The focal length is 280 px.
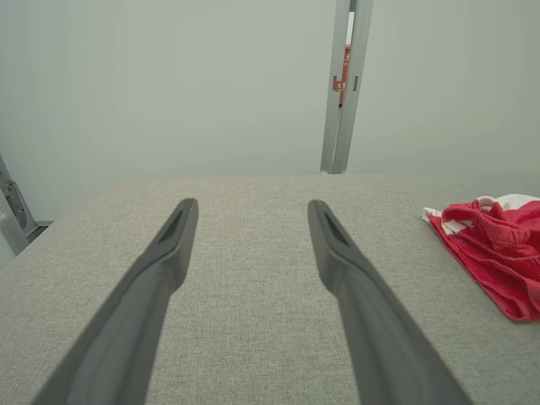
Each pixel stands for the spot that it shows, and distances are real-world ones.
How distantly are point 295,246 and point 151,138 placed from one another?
607 millimetres

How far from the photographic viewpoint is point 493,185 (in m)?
0.477

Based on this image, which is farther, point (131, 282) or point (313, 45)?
point (313, 45)

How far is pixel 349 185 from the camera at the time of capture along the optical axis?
462 mm

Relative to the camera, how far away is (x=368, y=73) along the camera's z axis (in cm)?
69.6

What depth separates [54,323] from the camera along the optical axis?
23.4 cm

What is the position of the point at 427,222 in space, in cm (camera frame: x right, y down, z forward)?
(19.6, 2.5, 36.2)

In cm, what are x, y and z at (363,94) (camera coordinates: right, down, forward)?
(23.9, -27.8, 72.2)

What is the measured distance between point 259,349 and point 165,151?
674 millimetres

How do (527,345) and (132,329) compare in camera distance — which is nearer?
(132,329)

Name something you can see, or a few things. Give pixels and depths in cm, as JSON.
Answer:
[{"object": "garment", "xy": [517, 252], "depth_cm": 26.2}]

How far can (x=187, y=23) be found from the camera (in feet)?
1.999

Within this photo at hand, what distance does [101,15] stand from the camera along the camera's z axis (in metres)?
0.583

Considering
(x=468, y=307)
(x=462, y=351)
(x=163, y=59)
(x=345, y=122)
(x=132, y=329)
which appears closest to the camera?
(x=132, y=329)

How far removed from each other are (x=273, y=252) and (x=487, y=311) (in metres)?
0.199

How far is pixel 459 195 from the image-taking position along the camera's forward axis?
434 mm

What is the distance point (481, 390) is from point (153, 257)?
254 millimetres

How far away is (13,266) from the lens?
0.308m
